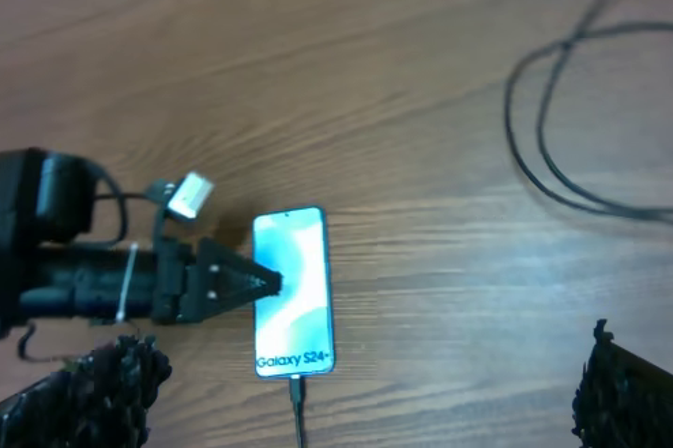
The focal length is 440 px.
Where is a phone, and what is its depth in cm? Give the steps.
Position in the image: (290, 245)
Opposite edges: (293, 209), (295, 373)
Span in the image = √((295 − 293)² + (373 − 209)²) = 164 px
Real span ≈ 15.9 cm
Depth = focal length × real span / span in the image = 440 × 15.9 / 164 = 42.7 cm
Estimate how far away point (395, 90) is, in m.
0.469
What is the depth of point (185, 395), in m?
0.442
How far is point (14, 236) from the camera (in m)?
0.298
